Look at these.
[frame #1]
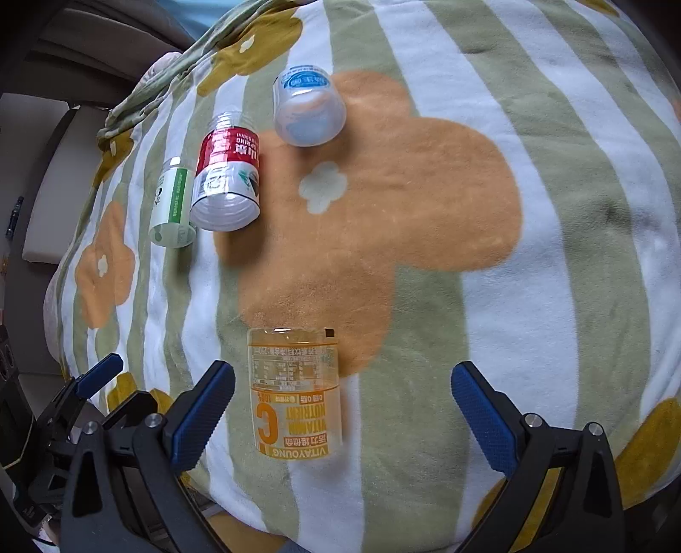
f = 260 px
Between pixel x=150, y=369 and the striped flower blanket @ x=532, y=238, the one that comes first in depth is the striped flower blanket @ x=532, y=238.
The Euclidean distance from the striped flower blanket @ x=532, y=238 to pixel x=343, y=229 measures 130 mm.
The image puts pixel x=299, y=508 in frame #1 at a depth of 176 mm.
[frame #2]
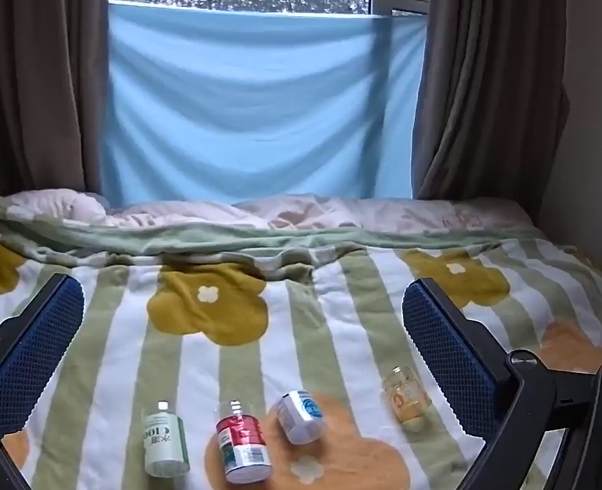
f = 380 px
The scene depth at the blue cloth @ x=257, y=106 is 1145 mm.
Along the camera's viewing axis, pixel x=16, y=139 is 916 mm out.
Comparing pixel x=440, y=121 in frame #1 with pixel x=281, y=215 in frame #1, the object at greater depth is pixel x=281, y=215 in frame #1.
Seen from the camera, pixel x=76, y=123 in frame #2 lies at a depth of 920 mm.
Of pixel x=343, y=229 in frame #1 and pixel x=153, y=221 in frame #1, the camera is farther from pixel x=153, y=221 in frame #1.
